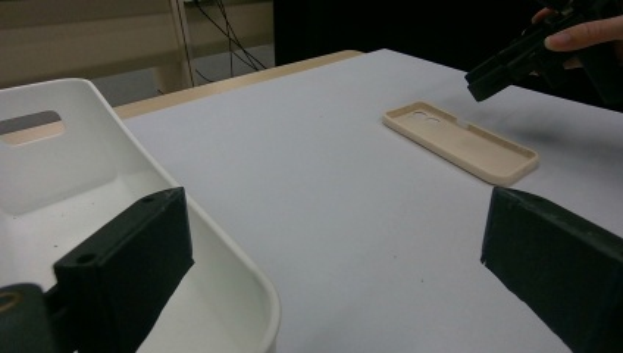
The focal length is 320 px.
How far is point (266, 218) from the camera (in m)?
0.266
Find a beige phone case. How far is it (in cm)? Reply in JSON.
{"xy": [490, 156], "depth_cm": 35.6}
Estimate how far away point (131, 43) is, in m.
1.414
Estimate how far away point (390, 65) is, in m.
0.603
